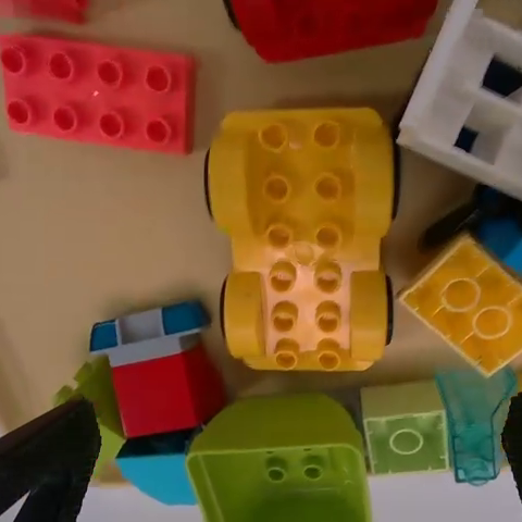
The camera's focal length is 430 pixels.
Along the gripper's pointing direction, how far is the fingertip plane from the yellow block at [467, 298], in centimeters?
About 5.9 cm
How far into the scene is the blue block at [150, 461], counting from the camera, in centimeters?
About 17.6 cm
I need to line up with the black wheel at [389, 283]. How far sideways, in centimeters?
3.2 cm to the right
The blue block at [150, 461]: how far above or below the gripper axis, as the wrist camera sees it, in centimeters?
7.8 cm down
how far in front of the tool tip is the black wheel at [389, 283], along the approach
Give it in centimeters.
About 6.5 cm
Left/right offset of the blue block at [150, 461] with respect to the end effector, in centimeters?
6.3 cm to the left
